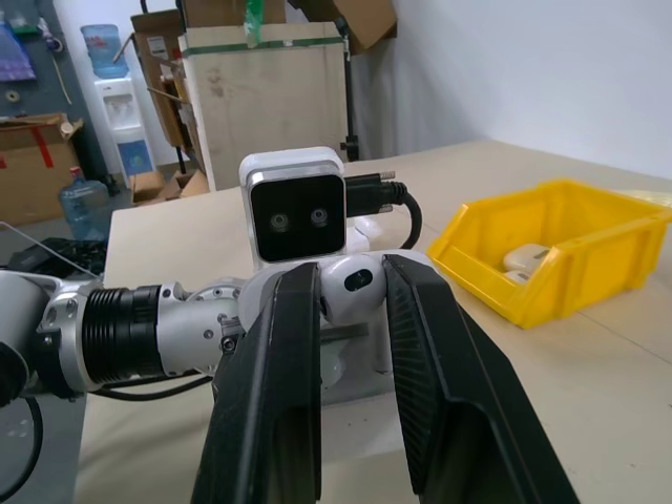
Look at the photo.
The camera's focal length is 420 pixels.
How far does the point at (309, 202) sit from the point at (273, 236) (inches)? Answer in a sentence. The real-world distance between the point at (273, 236) and the point at (309, 202) is approximately 0.9 inches.
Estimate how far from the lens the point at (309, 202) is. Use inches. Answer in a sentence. The z-distance from the camera to the point at (309, 202) is 7.1 inches.
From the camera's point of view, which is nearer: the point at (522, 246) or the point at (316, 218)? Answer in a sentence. When the point at (522, 246) and the point at (316, 218) are compared by distance to the camera, the closer is the point at (316, 218).
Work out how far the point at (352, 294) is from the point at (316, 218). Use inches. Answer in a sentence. A straight line from the point at (352, 294) to the point at (316, 218) would be 3.6 inches long.
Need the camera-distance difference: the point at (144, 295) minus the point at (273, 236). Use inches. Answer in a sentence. Along the optical axis, the point at (144, 295) is offset behind the point at (273, 236) by 2.3 inches.
